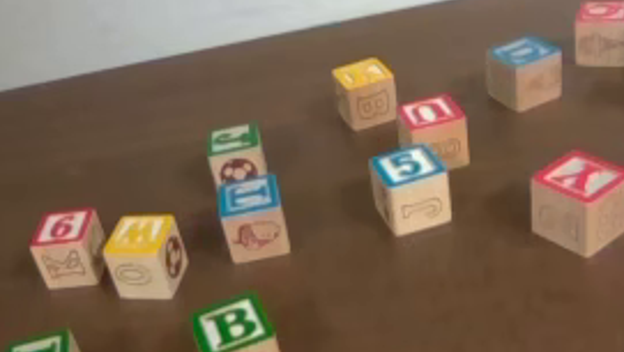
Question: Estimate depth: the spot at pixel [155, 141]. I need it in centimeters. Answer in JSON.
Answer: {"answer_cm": 50.8}

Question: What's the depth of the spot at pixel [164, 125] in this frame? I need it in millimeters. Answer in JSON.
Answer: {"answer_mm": 526}

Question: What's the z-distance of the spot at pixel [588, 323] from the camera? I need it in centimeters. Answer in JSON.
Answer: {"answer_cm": 32.3}

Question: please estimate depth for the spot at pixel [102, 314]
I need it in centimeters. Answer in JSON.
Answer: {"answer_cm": 36.7}

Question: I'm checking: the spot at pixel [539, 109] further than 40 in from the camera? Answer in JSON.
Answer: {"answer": false}

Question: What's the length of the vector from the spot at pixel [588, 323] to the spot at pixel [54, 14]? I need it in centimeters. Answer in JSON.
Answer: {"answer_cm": 46.6}

